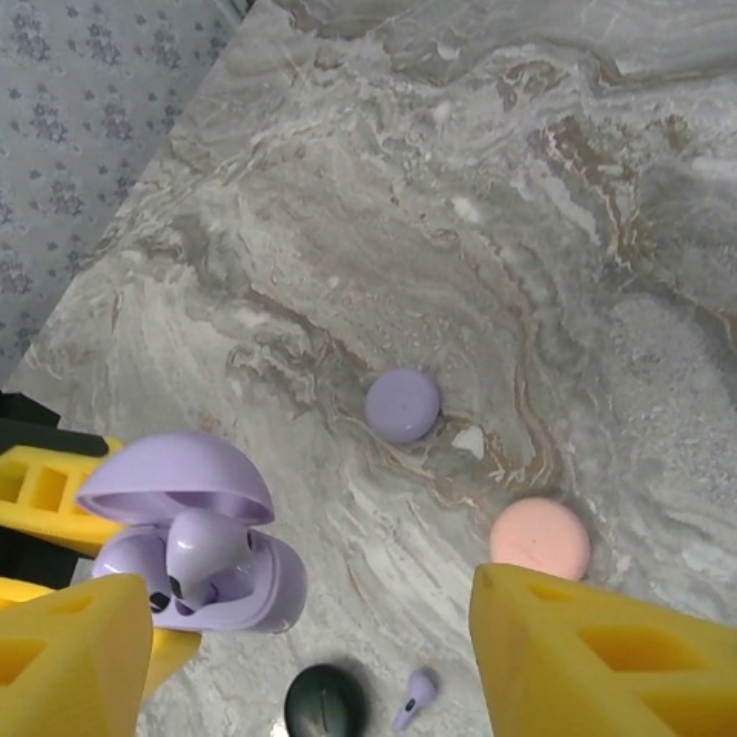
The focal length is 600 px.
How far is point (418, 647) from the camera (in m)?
0.334
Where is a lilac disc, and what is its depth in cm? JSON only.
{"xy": [404, 406], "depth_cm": 37.8}
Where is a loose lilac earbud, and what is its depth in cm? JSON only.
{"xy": [418, 696], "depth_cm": 31.8}
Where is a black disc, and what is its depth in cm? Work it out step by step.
Location: (324, 710)
Opposite edges: (284, 700), (364, 700)
Size in pixels = 364 - 284 = 80 px
Physical size ≈ 4.6 cm
Depth = focal length * physical size / size in pixels = 600 * 4.6 / 80 = 34.5 cm
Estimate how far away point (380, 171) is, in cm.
50.5
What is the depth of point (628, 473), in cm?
31.4
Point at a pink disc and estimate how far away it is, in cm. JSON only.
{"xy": [539, 539], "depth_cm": 30.5}
